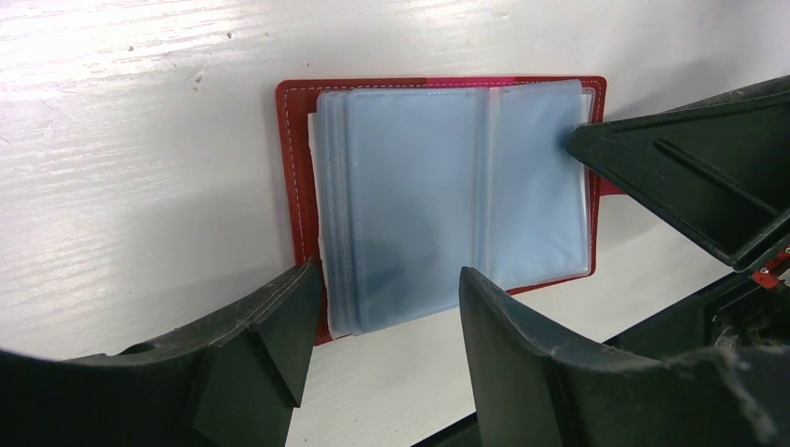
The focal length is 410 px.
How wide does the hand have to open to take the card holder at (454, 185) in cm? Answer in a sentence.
It measures about 9.0 centimeters.
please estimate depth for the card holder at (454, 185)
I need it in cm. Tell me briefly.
16.6 centimeters, roughly.
